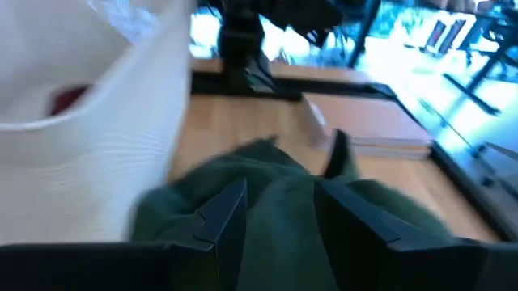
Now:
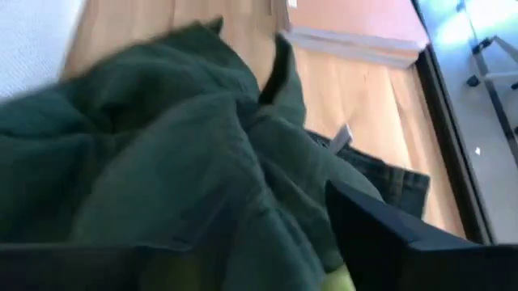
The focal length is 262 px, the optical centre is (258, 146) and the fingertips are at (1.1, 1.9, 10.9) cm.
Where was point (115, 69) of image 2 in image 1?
[205, 172]
